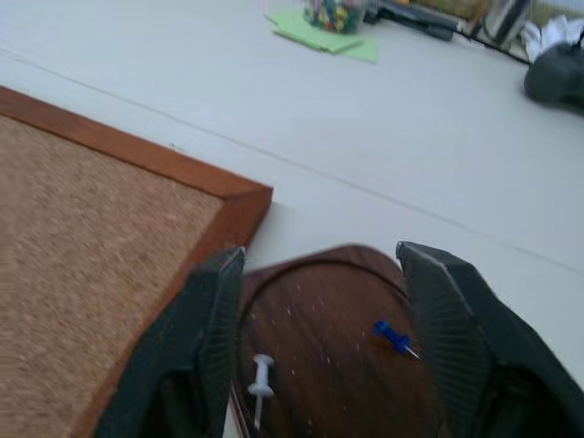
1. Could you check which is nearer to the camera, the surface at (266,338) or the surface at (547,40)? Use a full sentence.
For the surface at (266,338) versus the surface at (547,40), closer to the camera is the surface at (266,338).
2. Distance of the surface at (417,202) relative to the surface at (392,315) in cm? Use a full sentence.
The segment joining the surface at (392,315) and the surface at (417,202) has a length of 9.7 cm.
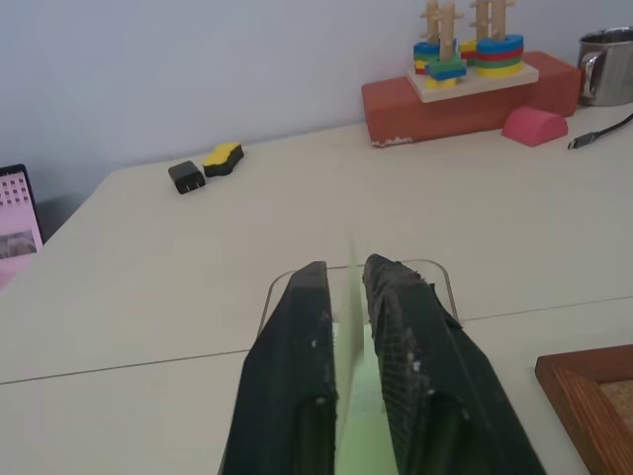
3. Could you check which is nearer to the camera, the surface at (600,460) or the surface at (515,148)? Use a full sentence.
For the surface at (600,460) versus the surface at (515,148), closer to the camera is the surface at (600,460).
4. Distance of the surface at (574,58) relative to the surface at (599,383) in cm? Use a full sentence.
The segment joining the surface at (599,383) and the surface at (574,58) has a length of 57.1 cm.
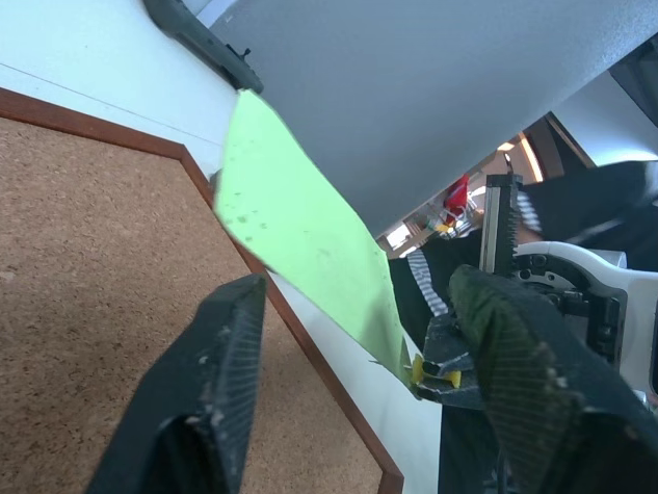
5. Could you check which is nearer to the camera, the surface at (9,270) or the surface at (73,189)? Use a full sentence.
For the surface at (9,270) versus the surface at (73,189), closer to the camera is the surface at (9,270).
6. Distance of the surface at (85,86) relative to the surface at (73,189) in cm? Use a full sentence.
The segment joining the surface at (73,189) and the surface at (85,86) has a length of 14.7 cm.
